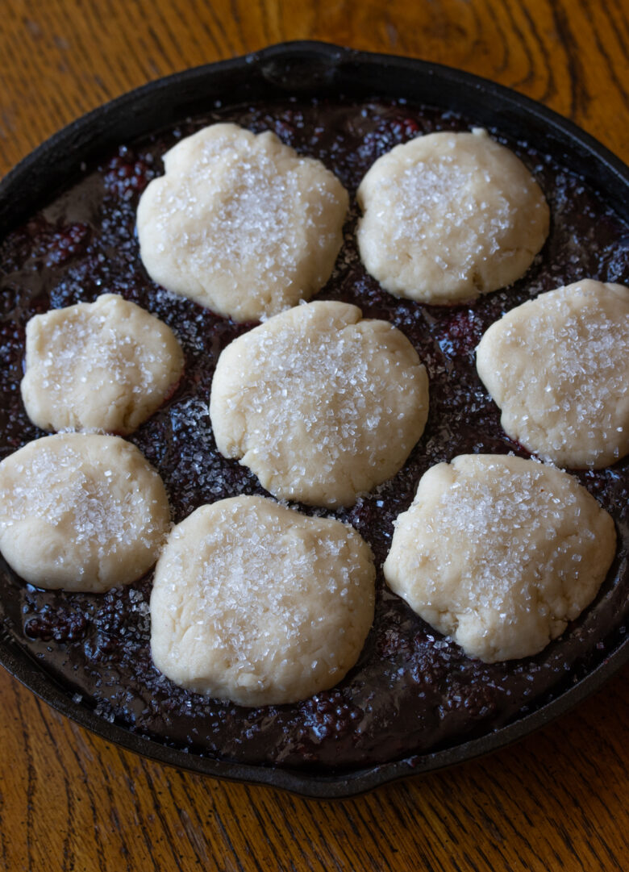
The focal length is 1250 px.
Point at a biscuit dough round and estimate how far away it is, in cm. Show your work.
Position in the image: (499, 553)
Opposite edges: (386, 561), (614, 547)
Apparent size = √((614 − 386)² + (561 − 547)²) = 228 px
True size ≈ 7.5 cm
Distance = focal length × true size ÷ apparent size = 1250 × 7.5 ÷ 228 = 41.1 cm
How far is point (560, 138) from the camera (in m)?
0.46
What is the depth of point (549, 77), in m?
0.50
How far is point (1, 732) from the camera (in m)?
0.44
